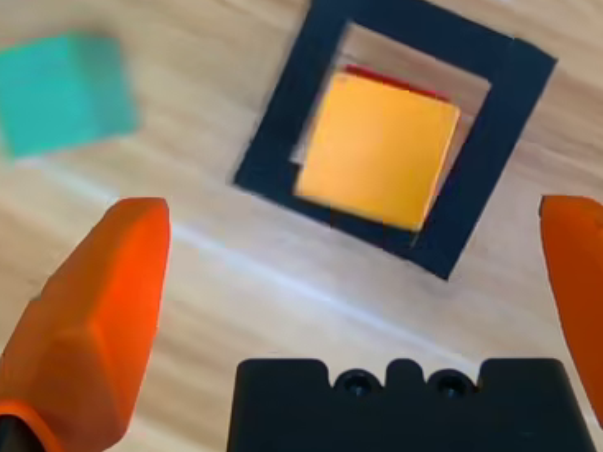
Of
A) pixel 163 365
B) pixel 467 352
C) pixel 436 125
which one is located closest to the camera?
pixel 436 125

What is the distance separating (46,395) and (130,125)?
0.193 meters

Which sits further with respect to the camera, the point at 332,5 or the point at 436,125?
the point at 332,5

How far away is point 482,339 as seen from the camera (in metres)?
0.277

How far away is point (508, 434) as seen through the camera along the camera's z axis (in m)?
0.073

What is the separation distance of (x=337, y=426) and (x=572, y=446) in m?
0.026

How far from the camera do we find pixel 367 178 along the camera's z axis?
7.47 inches

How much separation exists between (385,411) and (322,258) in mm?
204

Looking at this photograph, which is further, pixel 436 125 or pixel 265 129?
pixel 265 129

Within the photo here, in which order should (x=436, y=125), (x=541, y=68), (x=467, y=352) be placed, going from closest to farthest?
(x=436, y=125), (x=541, y=68), (x=467, y=352)

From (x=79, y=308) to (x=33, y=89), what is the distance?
0.165m

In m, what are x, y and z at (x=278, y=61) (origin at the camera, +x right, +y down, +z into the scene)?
(-0.010, -0.069, 0.267)

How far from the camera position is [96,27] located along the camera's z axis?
275 millimetres

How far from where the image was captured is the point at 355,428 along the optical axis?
0.075 meters

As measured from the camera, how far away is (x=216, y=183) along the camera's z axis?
28.1 cm

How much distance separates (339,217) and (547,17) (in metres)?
0.118

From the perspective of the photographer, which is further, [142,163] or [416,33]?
[142,163]

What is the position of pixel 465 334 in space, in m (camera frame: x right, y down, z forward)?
(0.071, 0.046, 0.277)

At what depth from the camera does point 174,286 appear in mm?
292

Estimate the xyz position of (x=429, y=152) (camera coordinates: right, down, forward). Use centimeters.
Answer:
(3.7, -2.2, 18.6)

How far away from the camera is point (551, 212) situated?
136mm

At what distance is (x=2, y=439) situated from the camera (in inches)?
3.28

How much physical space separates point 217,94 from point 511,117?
12.3 cm
